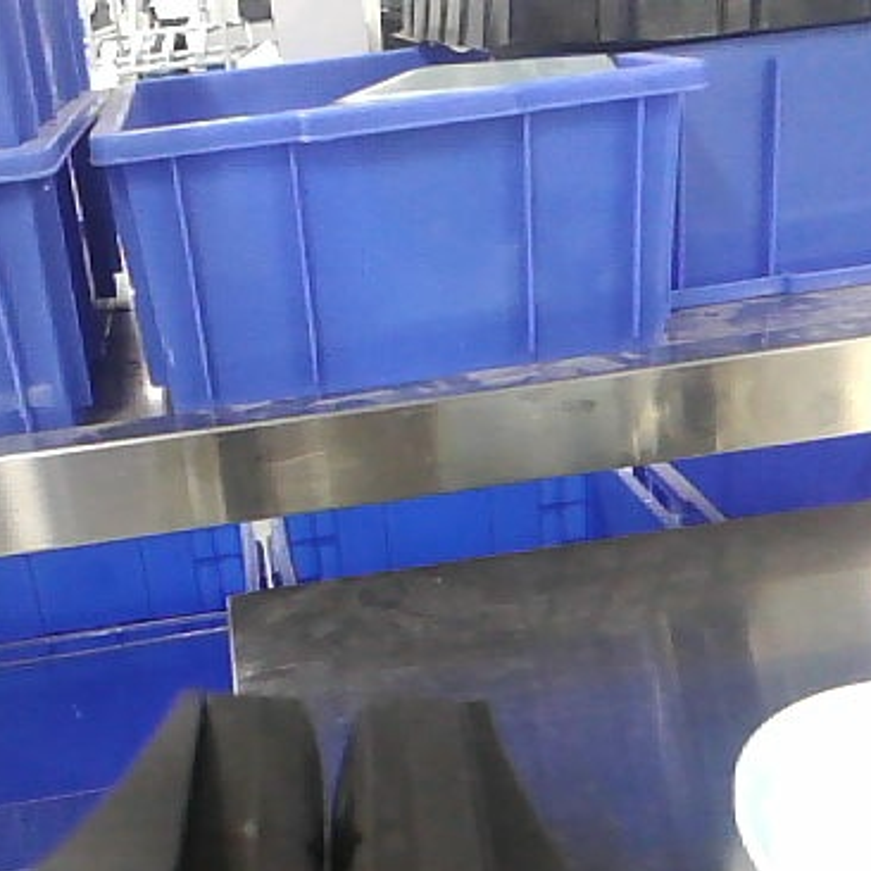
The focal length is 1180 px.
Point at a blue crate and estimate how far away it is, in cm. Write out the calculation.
Location: (315, 248)
Endpoints: (126, 250), (675, 186)
Span in the image = sqrt((675 - 126)^2 + (250 - 186)^2) = 553 px
Real span ≈ 31.7 cm
Distance from the camera = focal length * real span / span in the image = 1180 * 31.7 / 553 = 67.6 cm
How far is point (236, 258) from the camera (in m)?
0.67
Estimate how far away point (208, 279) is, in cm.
67.6
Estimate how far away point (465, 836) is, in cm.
9.1
